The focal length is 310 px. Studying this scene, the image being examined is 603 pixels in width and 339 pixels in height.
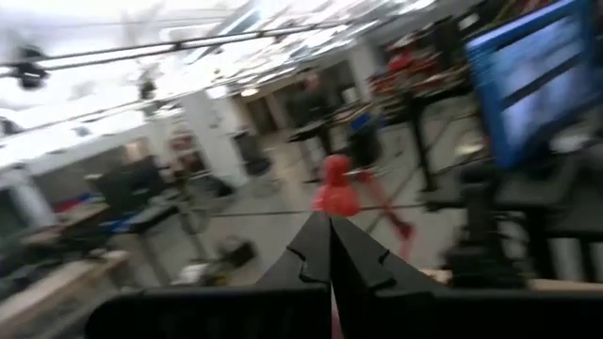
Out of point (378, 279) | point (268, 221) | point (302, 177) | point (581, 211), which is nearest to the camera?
point (378, 279)

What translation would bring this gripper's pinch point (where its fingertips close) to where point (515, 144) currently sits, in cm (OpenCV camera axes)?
(63.2, -10.3, 80.7)

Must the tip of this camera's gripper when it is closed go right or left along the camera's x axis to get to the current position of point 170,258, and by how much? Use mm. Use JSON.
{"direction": "left", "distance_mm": 1749}

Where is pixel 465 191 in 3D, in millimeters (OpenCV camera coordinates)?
(304, 36, 570)

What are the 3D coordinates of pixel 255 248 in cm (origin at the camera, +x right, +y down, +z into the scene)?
(-58.1, 91.1, 366.4)

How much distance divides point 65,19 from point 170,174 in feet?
6.38

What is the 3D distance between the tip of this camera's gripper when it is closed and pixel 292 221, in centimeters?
389.4

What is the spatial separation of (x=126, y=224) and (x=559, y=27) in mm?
3298

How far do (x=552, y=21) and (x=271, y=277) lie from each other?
1.32 metres

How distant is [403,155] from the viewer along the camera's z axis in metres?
4.70

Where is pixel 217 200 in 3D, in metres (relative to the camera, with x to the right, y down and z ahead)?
(-1.666, 0.532, 5.841)

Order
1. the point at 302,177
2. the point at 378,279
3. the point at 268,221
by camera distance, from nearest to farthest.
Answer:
the point at 378,279
the point at 268,221
the point at 302,177

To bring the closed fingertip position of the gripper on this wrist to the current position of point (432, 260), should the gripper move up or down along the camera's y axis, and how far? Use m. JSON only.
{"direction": "down", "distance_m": 0.656}

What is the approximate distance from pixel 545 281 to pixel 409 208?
2.42 m

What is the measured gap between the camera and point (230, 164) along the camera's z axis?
18.531ft

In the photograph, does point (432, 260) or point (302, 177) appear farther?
point (302, 177)

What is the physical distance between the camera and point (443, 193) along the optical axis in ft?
3.75

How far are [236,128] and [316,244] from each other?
5.77 meters

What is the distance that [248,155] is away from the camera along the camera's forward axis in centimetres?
559.1

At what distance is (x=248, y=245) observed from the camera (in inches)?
136.31

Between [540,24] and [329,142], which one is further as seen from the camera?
[329,142]

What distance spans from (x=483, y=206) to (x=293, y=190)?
451.2cm

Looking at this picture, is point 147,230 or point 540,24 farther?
point 147,230

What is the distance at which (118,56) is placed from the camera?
2.56 m

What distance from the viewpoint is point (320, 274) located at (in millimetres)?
64

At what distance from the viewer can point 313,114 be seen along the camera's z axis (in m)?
4.65

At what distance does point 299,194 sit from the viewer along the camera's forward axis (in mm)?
4735
